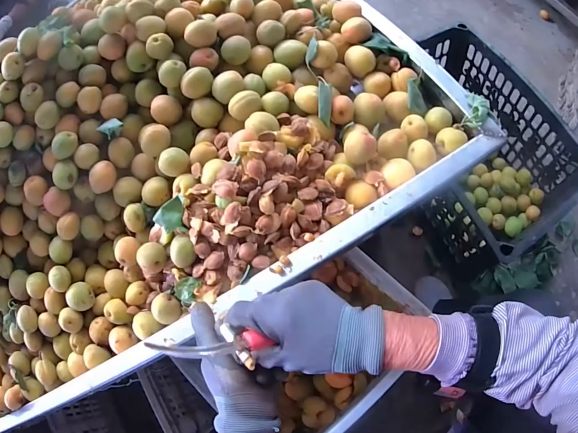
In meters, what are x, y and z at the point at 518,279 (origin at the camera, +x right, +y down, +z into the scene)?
(0.583, 0.158, 0.727)

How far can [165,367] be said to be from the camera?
0.640 m

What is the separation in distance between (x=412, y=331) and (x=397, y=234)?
0.584m

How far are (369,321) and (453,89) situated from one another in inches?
12.45

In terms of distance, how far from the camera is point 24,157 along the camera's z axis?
0.413 metres

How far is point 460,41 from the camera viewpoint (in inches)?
26.66

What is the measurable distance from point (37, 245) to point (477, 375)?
0.580m

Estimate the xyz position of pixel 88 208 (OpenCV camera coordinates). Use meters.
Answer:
(-0.298, -0.012, 0.450)

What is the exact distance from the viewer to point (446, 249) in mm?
767

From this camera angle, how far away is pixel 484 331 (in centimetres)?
24.5

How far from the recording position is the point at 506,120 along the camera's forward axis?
0.713 metres

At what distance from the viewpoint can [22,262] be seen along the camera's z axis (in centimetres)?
42.9

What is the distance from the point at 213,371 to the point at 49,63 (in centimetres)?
48.7

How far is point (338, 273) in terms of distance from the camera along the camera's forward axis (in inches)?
24.67

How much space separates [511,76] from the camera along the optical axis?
0.605 meters

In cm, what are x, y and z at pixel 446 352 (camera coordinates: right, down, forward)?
(12.5, 10.8, 23.9)

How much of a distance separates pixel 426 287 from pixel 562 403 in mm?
552

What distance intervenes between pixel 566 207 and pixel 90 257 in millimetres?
821
